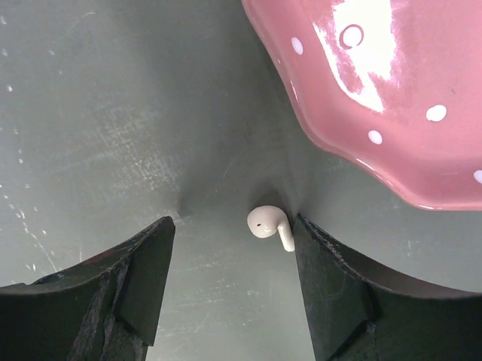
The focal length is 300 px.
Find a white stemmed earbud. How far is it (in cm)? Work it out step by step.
Location: (269, 224)
Edges: (249, 213), (291, 233)
Apparent size = sqrt((291 - 249)**2 + (233 - 213)**2) = 47 px
Physical size ~ 2.4 cm
Depth = focal length * physical size / apparent size = 300 * 2.4 / 47 = 15.3 cm
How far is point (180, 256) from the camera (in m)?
0.169
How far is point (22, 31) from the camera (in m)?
0.124
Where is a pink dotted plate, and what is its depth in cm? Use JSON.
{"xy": [392, 98], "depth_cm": 11.0}
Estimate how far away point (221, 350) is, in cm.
20.4
